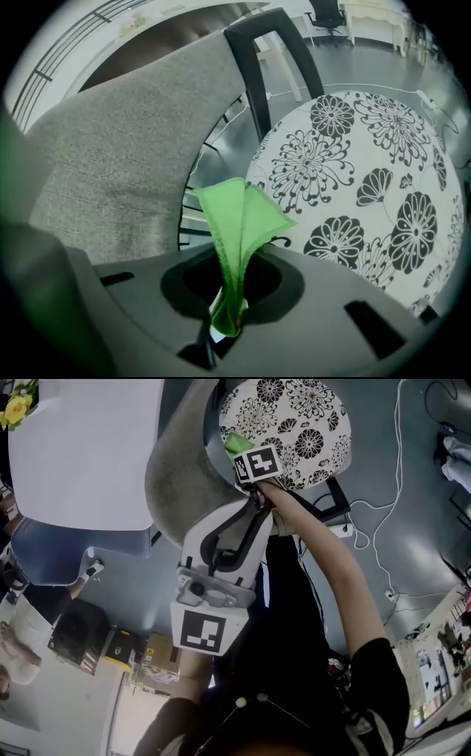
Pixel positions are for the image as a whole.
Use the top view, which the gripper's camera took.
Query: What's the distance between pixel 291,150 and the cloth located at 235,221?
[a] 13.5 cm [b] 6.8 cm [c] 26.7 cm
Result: [a]
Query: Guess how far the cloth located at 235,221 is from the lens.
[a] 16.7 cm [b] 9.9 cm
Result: [b]
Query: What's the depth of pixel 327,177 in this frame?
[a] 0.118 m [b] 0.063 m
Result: [a]
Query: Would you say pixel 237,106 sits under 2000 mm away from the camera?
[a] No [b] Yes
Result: [b]
